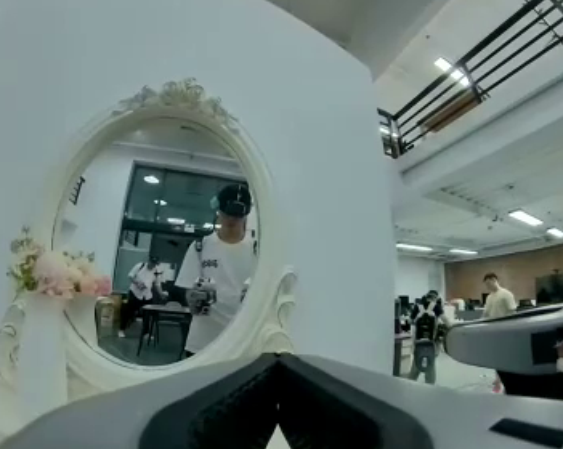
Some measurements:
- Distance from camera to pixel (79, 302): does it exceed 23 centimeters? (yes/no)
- yes
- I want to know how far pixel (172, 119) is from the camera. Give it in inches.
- 21.5 inches
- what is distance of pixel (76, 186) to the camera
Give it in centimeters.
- 45.0 centimeters
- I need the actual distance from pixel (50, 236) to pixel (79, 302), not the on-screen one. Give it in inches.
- 6.1 inches
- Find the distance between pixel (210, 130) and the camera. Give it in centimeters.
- 56.5 centimeters
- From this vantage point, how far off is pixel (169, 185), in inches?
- 22.7 inches
